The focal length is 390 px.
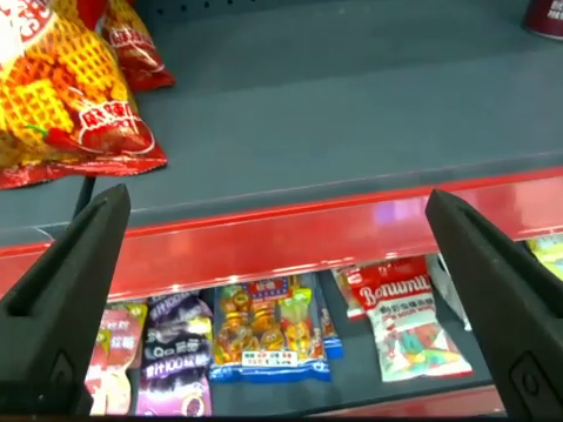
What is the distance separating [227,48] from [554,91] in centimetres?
24.5

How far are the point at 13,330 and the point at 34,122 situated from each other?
16.3 cm

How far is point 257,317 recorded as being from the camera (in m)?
0.523

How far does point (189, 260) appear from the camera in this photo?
0.201 m

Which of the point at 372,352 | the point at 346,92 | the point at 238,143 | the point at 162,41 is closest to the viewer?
the point at 238,143

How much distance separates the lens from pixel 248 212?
0.199 m

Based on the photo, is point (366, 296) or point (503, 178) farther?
point (366, 296)

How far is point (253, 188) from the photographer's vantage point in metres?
0.208

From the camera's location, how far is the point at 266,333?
0.509 m

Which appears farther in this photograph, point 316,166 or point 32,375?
point 316,166

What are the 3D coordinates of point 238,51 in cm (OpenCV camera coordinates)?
(-3.8, -13.8, 33.3)

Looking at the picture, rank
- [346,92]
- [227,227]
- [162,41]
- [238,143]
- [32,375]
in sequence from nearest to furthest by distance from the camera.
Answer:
[32,375] < [227,227] < [238,143] < [346,92] < [162,41]

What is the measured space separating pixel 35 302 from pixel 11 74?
163 mm

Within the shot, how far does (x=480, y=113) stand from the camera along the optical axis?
250mm

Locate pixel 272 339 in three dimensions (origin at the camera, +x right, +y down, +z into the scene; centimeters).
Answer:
(-1.3, 16.8, 50.2)

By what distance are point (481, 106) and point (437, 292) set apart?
0.374 m

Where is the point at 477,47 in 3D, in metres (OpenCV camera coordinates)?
(0.153, -0.128, 0.314)

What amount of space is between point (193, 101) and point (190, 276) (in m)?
0.138

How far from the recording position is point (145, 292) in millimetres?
203

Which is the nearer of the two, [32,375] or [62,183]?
[32,375]

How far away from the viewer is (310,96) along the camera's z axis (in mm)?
274

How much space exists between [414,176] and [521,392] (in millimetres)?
141

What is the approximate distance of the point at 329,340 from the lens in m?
0.523
